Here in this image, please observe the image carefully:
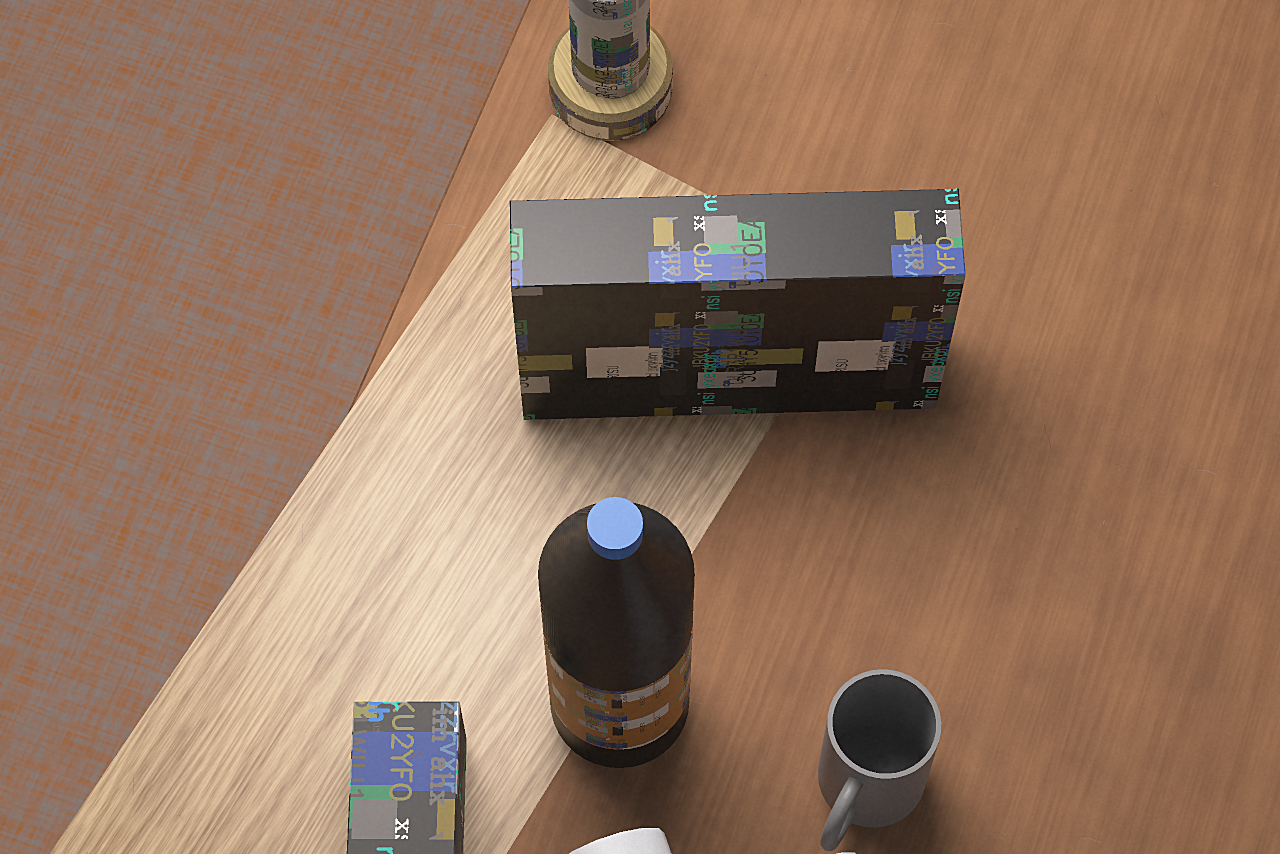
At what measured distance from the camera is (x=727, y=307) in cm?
181.3

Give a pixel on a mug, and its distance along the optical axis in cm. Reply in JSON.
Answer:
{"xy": [877, 741], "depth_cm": 187.3}

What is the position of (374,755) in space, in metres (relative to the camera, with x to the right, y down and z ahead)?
(-0.159, 0.197, 1.792)

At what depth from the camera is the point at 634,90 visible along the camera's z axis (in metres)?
2.01

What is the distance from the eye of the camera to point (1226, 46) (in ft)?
6.80

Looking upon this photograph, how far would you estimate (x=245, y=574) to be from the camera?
1.92 meters

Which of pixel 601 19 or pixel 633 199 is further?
pixel 601 19

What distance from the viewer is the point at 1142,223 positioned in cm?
202.0

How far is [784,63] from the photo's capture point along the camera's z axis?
2.07 m

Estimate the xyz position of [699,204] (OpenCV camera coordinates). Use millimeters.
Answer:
(36, -134, 1799)

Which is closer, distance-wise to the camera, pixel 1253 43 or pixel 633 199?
pixel 633 199

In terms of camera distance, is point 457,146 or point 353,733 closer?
point 353,733

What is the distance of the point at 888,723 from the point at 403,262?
4.065 feet

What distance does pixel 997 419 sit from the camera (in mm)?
1964

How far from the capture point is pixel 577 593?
1641 mm

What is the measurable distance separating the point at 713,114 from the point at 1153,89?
0.30 metres

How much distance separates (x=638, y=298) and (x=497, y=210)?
10.06 inches

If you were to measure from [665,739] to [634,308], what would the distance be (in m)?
0.27
